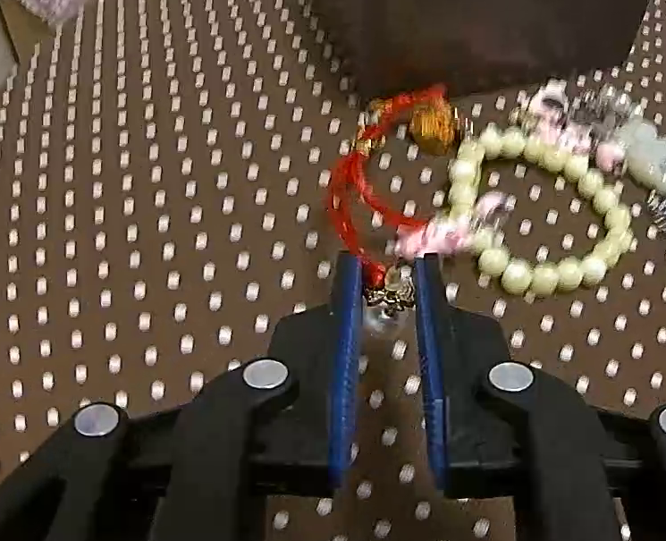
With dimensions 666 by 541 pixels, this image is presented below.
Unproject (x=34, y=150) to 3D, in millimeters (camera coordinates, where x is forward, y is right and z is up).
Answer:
(202, -125, 42)

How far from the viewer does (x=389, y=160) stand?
0.662ft

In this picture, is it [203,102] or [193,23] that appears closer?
[203,102]

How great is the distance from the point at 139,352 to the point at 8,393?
47 millimetres

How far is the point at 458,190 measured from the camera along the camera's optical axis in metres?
0.182

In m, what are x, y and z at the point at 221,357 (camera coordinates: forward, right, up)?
(0.161, -0.033, -0.026)

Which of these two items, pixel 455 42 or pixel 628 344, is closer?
pixel 628 344

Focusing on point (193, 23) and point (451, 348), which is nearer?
point (451, 348)

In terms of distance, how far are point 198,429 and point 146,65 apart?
202 mm

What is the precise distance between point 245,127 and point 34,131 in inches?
3.72

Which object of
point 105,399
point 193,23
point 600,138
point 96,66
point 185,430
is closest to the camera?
point 185,430

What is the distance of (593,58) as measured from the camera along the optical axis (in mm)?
222

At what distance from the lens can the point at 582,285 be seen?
6.78 inches

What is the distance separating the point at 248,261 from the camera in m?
0.179

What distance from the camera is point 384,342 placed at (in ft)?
0.538

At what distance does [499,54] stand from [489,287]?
99mm

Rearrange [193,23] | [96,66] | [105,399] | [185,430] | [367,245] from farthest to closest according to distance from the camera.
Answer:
[193,23]
[96,66]
[367,245]
[105,399]
[185,430]

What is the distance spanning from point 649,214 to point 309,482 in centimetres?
17.4

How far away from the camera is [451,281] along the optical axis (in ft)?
0.573

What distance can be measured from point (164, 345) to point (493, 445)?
11.4 cm

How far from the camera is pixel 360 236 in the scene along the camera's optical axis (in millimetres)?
184

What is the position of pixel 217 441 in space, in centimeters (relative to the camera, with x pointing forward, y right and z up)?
(7.3, -1.6, -2.4)

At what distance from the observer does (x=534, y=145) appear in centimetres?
19.3
